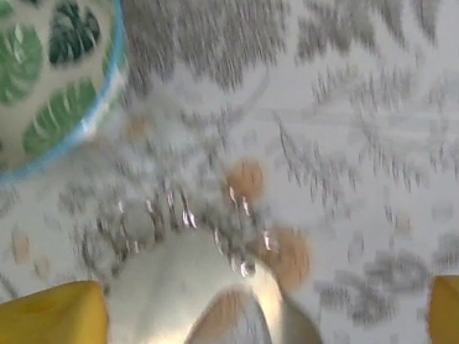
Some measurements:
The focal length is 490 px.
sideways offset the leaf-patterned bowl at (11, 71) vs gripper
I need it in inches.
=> left: 5.5 inches
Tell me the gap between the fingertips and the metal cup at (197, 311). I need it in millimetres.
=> 140 millimetres
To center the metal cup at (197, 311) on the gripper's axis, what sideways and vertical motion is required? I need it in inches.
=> left: 1.2 inches; down: 4.0 inches
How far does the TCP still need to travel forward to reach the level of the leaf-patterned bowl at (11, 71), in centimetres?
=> 18.6 centimetres
